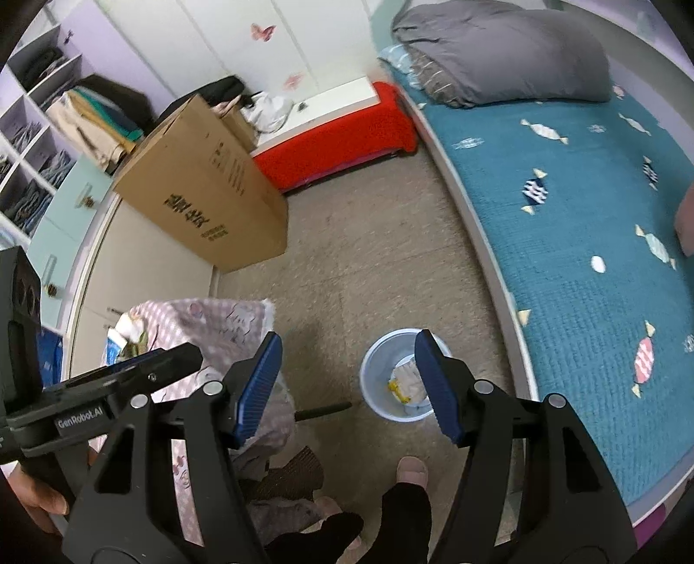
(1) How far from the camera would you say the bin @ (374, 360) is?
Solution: 72.0 centimeters.
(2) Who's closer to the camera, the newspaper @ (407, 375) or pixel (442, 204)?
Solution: The newspaper @ (407, 375).
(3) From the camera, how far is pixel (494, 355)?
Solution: 77.5 centimeters.
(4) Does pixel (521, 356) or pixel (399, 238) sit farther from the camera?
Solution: Pixel (399, 238).
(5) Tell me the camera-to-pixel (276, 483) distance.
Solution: 45.4 centimeters.
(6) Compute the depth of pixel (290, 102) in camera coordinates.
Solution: 125.3 centimeters.
